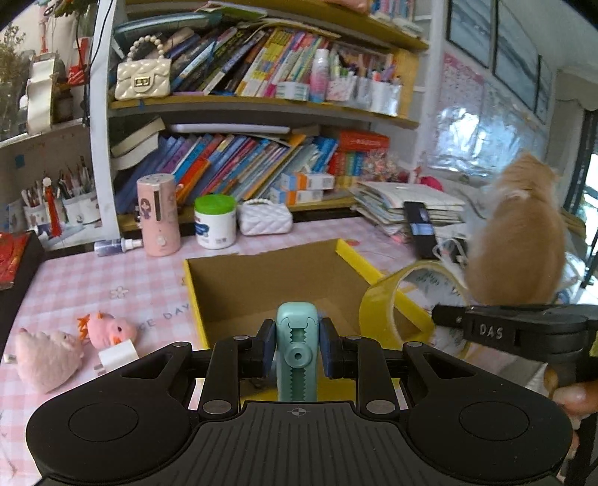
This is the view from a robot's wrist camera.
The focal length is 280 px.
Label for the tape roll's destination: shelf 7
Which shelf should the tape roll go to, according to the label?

Shelf 7

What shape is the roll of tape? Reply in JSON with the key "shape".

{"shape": "ring"}

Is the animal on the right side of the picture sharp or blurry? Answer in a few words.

Somewhat blurry

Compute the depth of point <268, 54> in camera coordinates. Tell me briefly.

Somewhere near 0.571m.

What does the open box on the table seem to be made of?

It seems to be made of cardboard.

